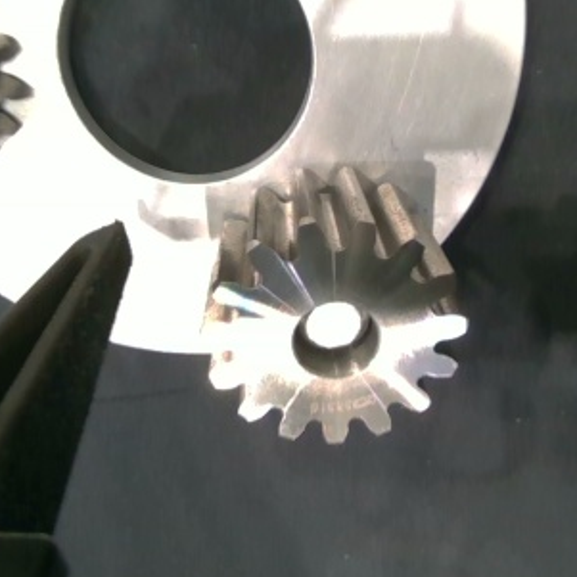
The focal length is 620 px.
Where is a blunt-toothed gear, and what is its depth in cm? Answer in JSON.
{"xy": [330, 315], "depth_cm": 11.6}
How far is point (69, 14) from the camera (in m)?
0.123
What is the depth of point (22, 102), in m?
0.123
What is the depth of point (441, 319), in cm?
11.3
